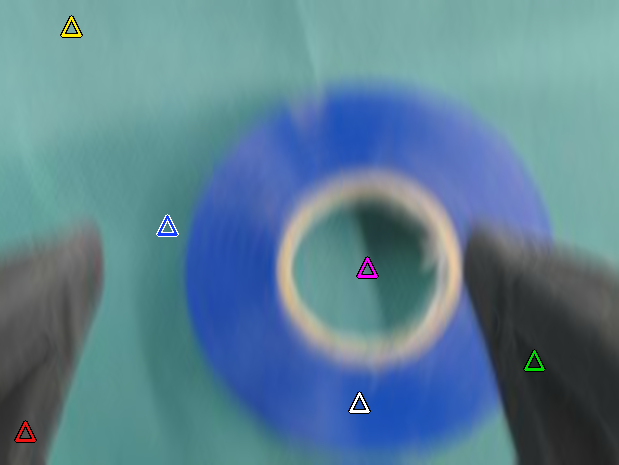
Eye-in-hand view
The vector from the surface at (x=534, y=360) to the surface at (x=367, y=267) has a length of 92 mm.
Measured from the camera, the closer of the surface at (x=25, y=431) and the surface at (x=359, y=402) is the surface at (x=25, y=431).
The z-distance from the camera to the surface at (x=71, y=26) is 225 mm.
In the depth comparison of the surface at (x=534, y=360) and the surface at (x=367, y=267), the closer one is the surface at (x=534, y=360).
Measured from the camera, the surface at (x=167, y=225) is 223 mm away.
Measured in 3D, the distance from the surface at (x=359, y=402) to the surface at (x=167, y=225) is 57 mm.
